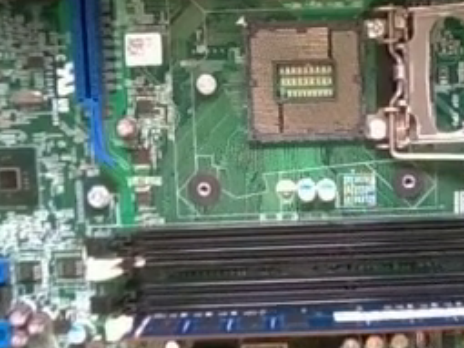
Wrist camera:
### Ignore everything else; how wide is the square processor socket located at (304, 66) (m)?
0.040 m

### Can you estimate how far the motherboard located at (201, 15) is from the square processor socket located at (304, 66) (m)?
0.041 m

